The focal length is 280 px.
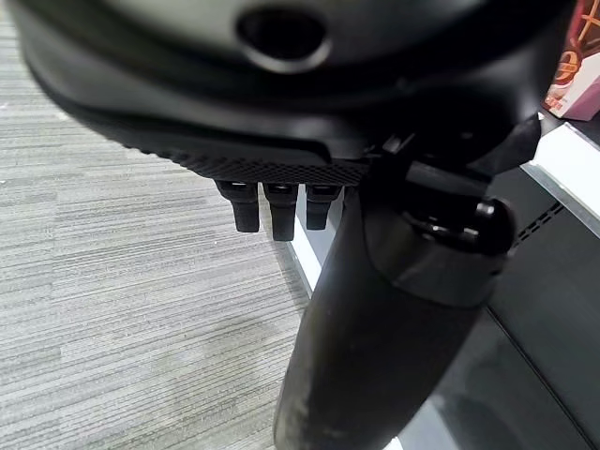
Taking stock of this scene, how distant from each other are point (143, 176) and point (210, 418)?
0.635 meters

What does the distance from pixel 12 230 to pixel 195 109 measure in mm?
875

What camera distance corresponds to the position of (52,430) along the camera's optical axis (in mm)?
471

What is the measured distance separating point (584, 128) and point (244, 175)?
0.345m

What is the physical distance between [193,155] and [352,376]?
0.065 m

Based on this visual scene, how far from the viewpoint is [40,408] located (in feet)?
1.591

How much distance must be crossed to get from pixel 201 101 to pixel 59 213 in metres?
0.859

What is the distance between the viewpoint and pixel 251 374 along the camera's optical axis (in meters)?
0.578

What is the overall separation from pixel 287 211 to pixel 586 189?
0.218 metres

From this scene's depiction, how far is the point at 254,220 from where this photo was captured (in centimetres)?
15.3

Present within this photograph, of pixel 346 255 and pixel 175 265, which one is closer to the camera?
pixel 346 255

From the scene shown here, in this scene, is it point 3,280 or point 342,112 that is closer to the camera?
point 342,112

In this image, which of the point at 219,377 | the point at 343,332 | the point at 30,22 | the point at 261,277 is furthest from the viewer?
the point at 261,277

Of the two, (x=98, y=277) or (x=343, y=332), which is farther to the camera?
(x=98, y=277)

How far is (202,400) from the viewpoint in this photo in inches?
21.19

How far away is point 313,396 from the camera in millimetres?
78

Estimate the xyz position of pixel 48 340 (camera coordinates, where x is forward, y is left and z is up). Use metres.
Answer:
(0.538, 0.508, -0.201)

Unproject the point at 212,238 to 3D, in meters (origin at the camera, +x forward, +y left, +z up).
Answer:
(0.728, 0.259, -0.006)

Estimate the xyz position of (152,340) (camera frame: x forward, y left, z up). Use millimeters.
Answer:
(573, 325, -212)

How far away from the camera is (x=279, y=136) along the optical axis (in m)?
0.057

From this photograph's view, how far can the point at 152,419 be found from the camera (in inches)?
20.04

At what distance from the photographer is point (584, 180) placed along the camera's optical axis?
20.5cm

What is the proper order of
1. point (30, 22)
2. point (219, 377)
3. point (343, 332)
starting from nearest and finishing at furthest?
point (30, 22) < point (343, 332) < point (219, 377)
